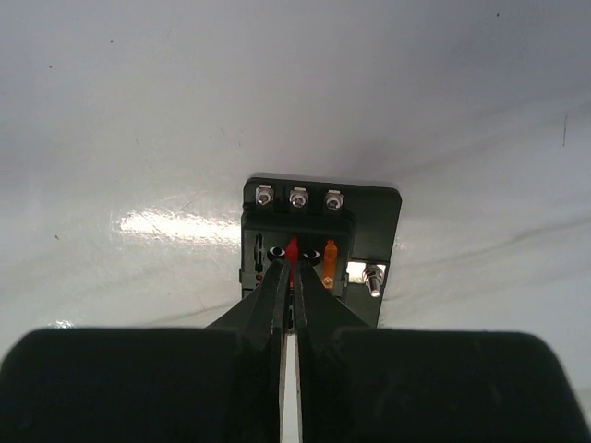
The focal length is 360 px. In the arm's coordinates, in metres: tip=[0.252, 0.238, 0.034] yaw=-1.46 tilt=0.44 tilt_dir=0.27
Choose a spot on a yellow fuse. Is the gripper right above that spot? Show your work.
Yellow fuse: pixel (329, 269)
Spot straight below the gripper: (287, 253)
Error right in the image: about 0.019 m
Error up in the image: about -0.005 m
Image right, in the arm's axes = (cos(yaw), sin(yaw)) = (cos(-1.46), sin(-1.46)) = (0.111, -0.994)
Image up, in the arm's axes = (-sin(yaw), cos(yaw)) = (0.994, 0.111)
Move = error right * image right + error up * image up = 0.019 * (0.111, -0.994) + (-0.005) * (0.994, 0.111) = (-0.003, -0.019) m
Goal = tip + move = (0.252, 0.238) + (-0.003, -0.019) = (0.249, 0.219) m
Distance to move = sqrt((-0.003)^2 + (-0.019)^2) = 0.019 m
Lined up (within 0.02 m)? 0.019 < 0.02, so yes
